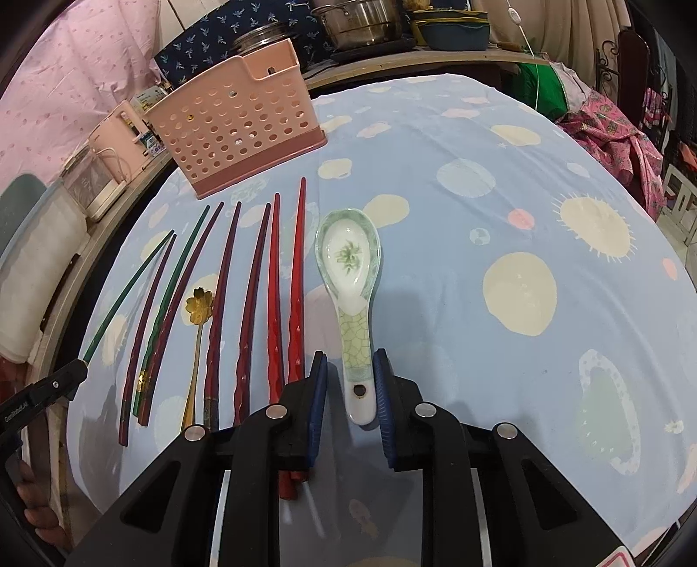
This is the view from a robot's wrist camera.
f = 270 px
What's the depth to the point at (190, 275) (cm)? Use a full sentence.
Measured from the camera, the point at (190, 275) is 21.6 centimeters away.

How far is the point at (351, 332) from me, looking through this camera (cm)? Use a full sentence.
The camera's distance to the point at (351, 332) comes out to 13.4 centimeters.

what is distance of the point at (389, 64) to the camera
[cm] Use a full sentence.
The z-distance from the camera to the point at (389, 64) is 48.5 centimeters.

